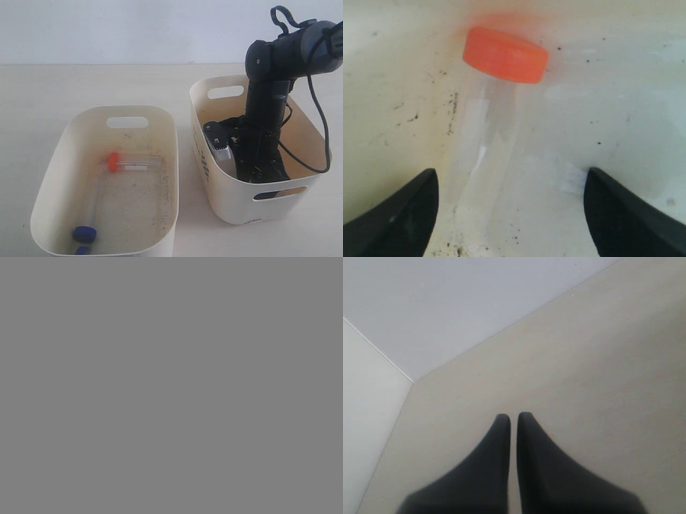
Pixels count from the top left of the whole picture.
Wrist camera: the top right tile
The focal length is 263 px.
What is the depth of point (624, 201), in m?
0.089
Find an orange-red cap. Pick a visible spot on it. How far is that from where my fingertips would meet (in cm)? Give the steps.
Where the fingertips would meet: at (512, 187), depth: about 12.0 cm
Orange-red cap: at (505, 54), depth: about 9.7 cm
Forward = object depth - fingertip depth = 9.7 - 12.0 = -2.3 cm
Right of the fingertips: about -0.2 cm
Down from the fingertips: about -5.5 cm
Straight-line distance = sqrt(forward^2 + right^2 + down^2) = sqrt((-2.3)^2 + (-0.2)^2 + (-5.5)^2) = 6.0 cm
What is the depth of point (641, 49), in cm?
10.3
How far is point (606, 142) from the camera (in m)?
0.116
